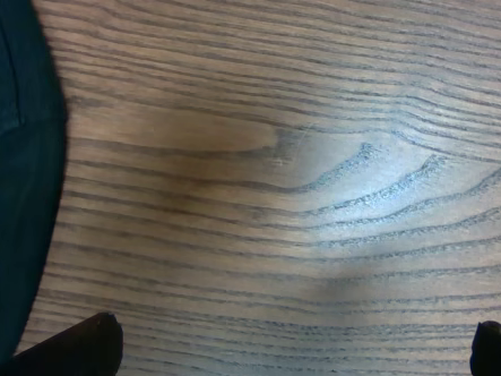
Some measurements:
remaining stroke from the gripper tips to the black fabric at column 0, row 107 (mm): 73
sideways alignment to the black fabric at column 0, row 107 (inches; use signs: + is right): -4.5
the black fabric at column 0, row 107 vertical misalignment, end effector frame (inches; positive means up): 1.7
